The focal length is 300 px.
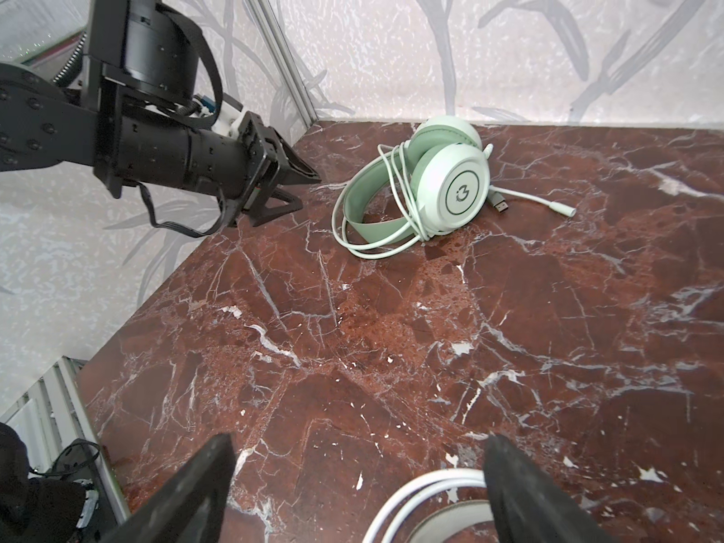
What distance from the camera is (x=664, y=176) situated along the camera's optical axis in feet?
1.197

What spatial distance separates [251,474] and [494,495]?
0.317 metres

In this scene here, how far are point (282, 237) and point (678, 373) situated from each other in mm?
510

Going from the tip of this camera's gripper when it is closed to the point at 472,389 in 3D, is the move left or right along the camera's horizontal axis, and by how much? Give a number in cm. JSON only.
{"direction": "right", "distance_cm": 11.1}

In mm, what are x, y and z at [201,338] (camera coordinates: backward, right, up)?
(-464, -247, -96)

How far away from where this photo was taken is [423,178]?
1.190ft

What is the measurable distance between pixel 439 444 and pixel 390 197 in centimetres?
34.7

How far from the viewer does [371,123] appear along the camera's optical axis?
66.6 cm

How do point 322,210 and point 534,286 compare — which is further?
point 322,210

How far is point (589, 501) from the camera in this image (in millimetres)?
231

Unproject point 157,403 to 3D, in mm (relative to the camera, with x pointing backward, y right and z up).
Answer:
(-419, -287, -173)

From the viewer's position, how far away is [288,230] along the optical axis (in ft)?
1.795

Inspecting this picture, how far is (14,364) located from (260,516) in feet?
1.816

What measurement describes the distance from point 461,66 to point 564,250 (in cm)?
35.6

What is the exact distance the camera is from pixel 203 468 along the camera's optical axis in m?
0.076

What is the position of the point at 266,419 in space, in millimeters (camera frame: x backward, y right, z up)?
(-353, -112, -161)

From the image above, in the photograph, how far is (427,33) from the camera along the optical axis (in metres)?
0.520

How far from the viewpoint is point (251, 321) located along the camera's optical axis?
45.0 cm

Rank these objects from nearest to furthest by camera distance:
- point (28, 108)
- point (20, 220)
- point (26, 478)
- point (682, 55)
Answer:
point (28, 108)
point (26, 478)
point (682, 55)
point (20, 220)

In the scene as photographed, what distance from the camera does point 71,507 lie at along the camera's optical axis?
0.334 metres

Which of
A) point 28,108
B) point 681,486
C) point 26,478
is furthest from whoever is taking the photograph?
point 26,478

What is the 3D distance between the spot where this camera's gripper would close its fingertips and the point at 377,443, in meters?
0.233

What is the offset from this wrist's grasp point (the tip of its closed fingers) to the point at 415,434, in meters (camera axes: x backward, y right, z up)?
(-0.200, 0.055, -0.095)

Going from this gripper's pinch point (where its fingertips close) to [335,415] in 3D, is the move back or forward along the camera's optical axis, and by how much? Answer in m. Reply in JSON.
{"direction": "forward", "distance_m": 0.236}

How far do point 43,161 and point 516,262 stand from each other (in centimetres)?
43.5

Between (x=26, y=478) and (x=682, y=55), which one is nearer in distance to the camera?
(x=26, y=478)

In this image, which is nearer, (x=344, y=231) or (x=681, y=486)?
(x=681, y=486)
